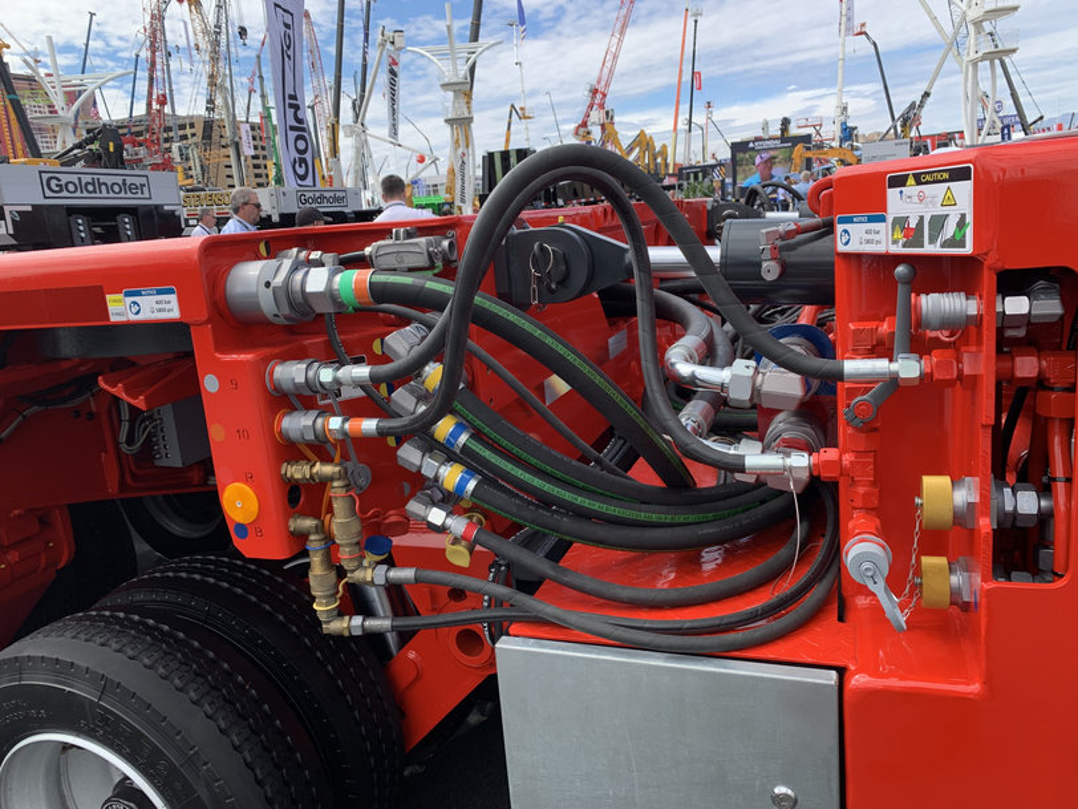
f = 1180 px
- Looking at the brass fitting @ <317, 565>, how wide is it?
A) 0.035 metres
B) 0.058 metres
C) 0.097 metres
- A)
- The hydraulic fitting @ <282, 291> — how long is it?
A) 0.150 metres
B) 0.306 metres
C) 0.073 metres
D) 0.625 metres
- A)
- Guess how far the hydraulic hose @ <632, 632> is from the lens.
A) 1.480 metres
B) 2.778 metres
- A)
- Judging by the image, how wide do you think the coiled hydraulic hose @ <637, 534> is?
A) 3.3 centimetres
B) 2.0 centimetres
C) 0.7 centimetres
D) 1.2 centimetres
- A)
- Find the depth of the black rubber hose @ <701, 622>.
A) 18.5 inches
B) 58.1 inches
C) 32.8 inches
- B)
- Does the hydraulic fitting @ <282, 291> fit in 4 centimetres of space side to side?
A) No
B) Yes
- A)
